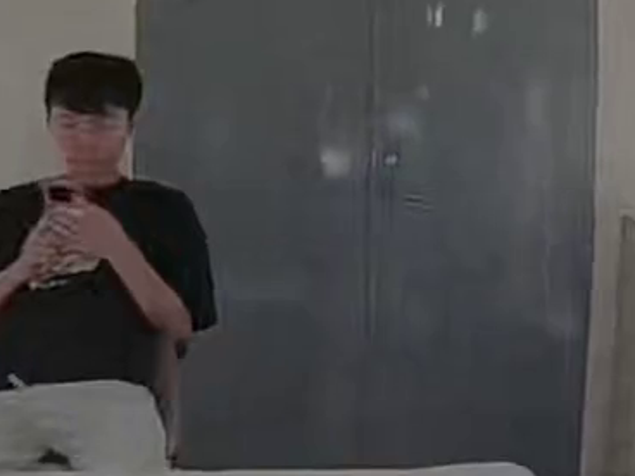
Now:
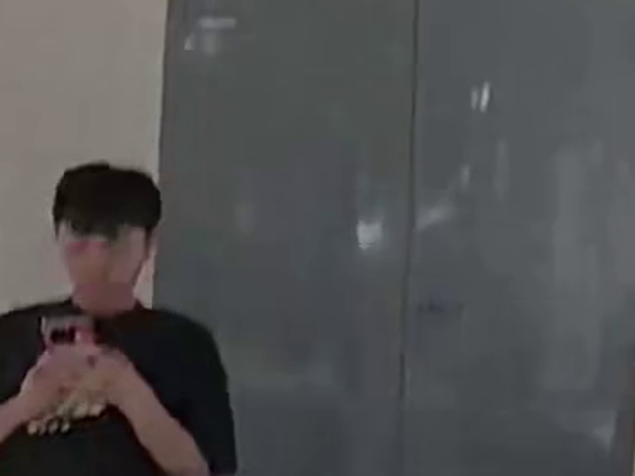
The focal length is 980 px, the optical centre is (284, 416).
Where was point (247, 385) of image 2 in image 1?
[223, 272]
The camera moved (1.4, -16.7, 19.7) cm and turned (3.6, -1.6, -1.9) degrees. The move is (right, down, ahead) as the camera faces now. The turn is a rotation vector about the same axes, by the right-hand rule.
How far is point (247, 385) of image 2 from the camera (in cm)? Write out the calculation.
Match in image 1: (223, 272)
Lens distortion: small
Without the rotation = (223, 272) rotated by (-3.6, 1.6, 1.9) degrees = (255, 333)
Parallax in y = 333 − 385 = -52 px
Pixels from centre = 333 − 416 = -83 px
Depth = (focal length × move down − pixels from centre × move ahead) ÷ parallax = (980 × (-16.7) − (-83) × 19.7) ÷ (-52) = (-16366 − (-1635.1)) ÷ (-52) = -14730.9 ÷ (-52) = 283.3 cm
